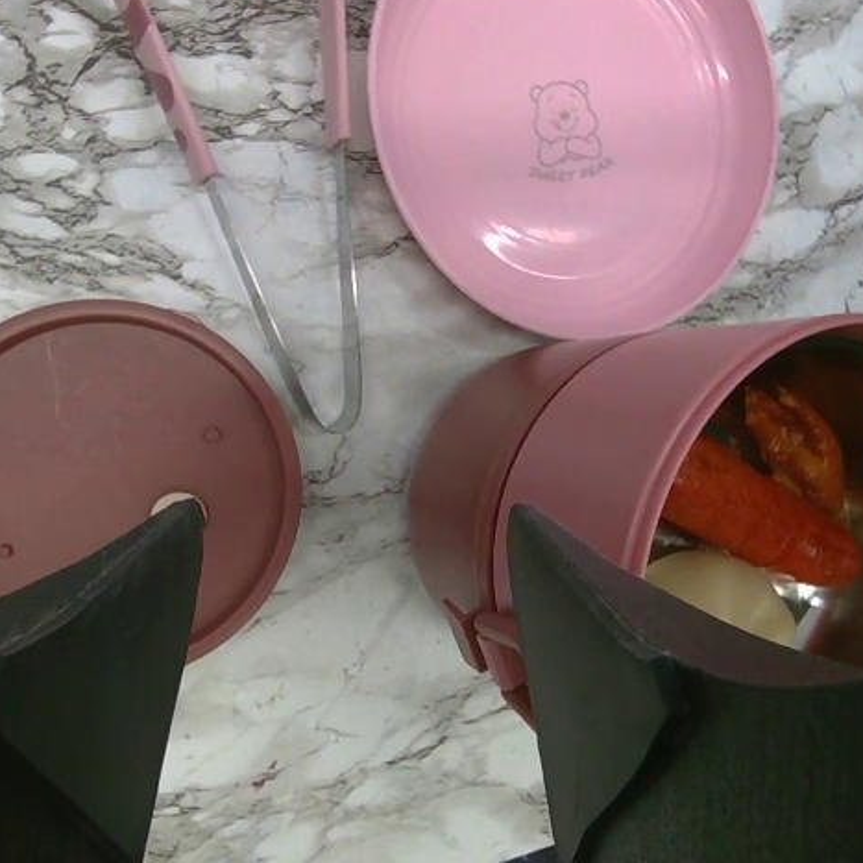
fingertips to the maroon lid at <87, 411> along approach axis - 10.1 centimetres
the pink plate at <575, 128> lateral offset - right by 9.4 centimetres
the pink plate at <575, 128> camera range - 33.1 centimetres
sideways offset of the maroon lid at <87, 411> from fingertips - left by 10.7 centimetres
